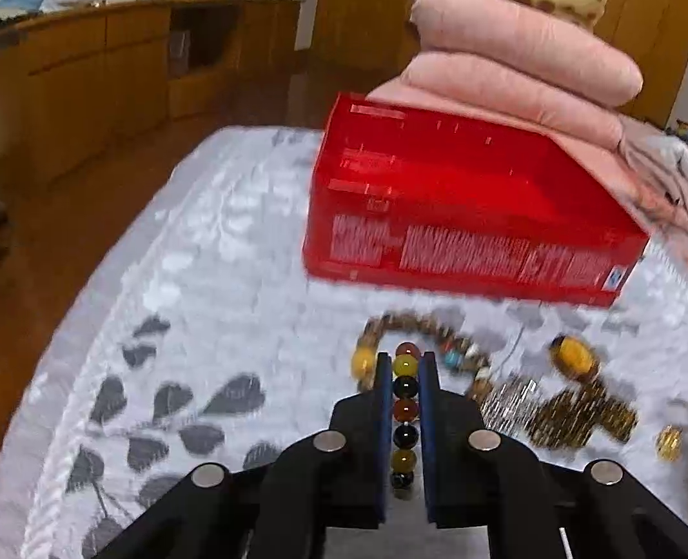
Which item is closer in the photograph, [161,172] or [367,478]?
[367,478]

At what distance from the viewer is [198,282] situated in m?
0.239

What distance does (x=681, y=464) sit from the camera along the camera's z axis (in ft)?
0.491

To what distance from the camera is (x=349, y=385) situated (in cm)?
19.4

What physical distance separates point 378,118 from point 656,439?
15.23 inches

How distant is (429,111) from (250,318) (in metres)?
0.300

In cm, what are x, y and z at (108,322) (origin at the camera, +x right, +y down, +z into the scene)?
(-13.9, 2.6, 20.2)

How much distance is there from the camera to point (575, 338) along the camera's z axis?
23.4 cm

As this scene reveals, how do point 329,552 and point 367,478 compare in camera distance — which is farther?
point 329,552

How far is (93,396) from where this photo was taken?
0.163 metres

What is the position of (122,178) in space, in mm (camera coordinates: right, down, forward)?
(-845, -359, 1291)

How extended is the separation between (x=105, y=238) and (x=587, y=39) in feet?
4.803

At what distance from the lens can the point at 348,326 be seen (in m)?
0.227

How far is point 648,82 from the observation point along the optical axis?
2.317m

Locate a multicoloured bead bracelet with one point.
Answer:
[404,412]

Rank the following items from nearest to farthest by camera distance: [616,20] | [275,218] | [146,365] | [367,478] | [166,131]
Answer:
[367,478]
[146,365]
[275,218]
[166,131]
[616,20]

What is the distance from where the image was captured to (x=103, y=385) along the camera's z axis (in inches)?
6.69

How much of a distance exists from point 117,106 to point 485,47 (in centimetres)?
140.3
